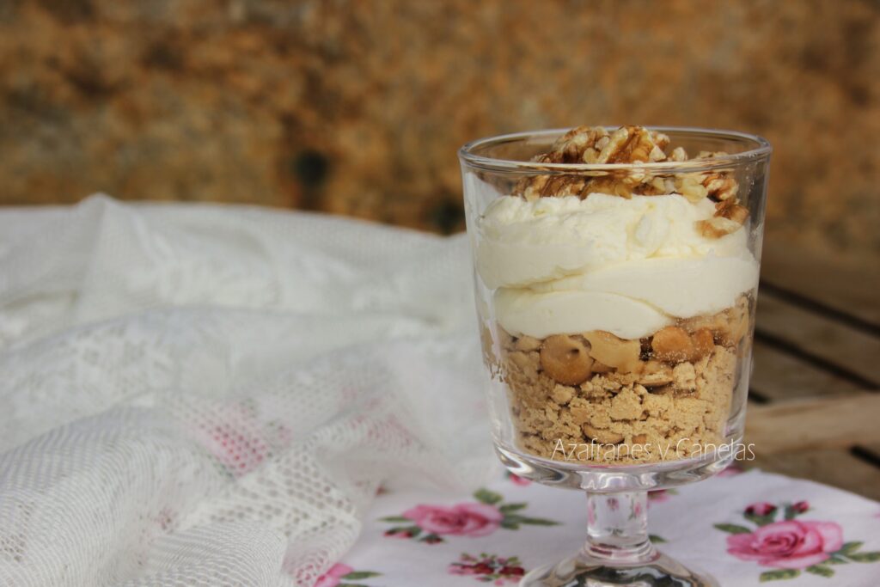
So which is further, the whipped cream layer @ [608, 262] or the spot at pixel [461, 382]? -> the spot at pixel [461, 382]
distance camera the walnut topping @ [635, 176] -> roughly 40 cm
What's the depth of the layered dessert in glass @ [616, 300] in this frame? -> roughly 40 cm
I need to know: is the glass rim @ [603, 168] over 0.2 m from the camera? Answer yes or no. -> yes
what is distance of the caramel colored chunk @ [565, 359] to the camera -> roughly 41 cm
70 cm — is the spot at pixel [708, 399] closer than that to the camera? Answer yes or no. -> yes
